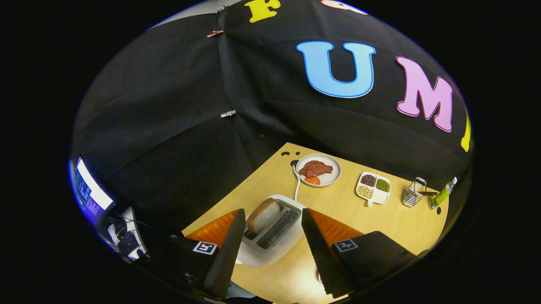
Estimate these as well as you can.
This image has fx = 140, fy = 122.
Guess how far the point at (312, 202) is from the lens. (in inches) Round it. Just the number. 19
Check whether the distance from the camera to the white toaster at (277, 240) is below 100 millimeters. nope
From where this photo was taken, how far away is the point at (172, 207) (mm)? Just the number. 641
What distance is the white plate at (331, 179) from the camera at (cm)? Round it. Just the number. 54
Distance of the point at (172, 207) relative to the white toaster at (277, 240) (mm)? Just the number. 785
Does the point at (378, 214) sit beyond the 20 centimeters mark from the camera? yep
